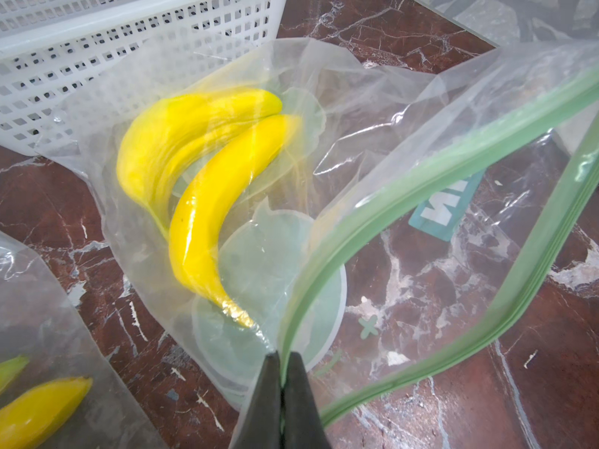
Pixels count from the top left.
Could you tell me how far apart the surface at x=42, y=170 and the surface at x=357, y=427 really are? [centimetres]
Answer:
approximately 34.0 centimeters
Next: the surface at x=124, y=247 or the surface at x=550, y=21, which is closer to the camera?
Answer:
the surface at x=124, y=247
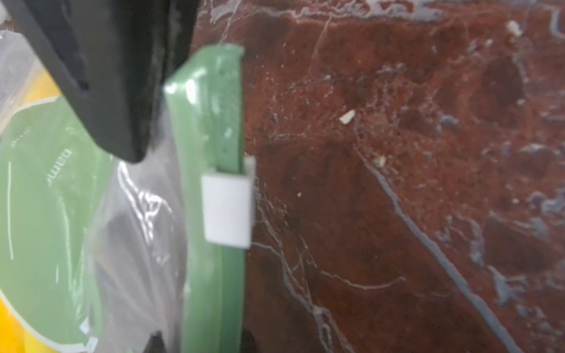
Could you tell me how far apart the surface at x=561, y=53 and the surface at x=397, y=274 really are? [centimetres]
Answer:
approximately 6.5 centimeters
Next: the surface at x=561, y=53 or the surface at x=98, y=126, which is closer to the camera?
Answer:
the surface at x=98, y=126
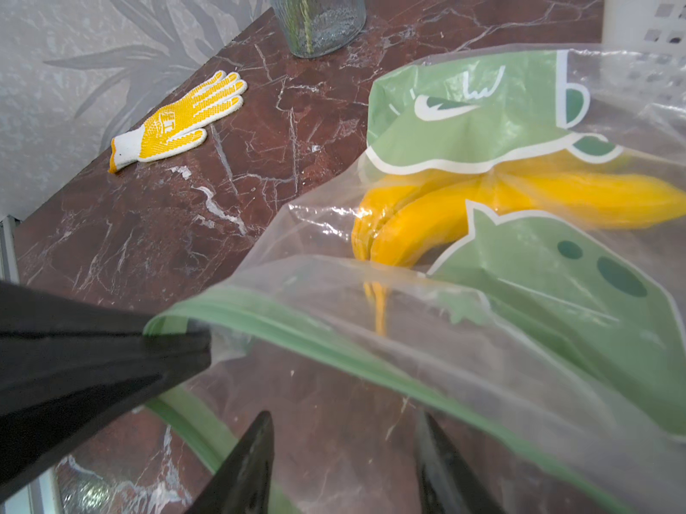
Could you tell me how far apart the surface at x=90, y=339 and the surface at x=255, y=49 really are? [centimetres]
Answer:
approximately 54.2 centimeters
Next: the surface at x=139, y=261 or the surface at x=293, y=39, which is closer to the camera?
Answer:
the surface at x=139, y=261
